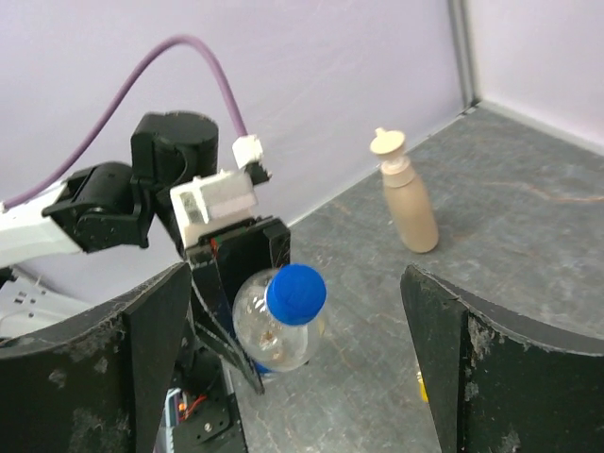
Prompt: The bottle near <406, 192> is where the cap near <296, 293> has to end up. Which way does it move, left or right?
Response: right

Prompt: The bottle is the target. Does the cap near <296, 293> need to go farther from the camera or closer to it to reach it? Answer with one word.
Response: farther

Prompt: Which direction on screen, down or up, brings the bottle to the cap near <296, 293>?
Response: down

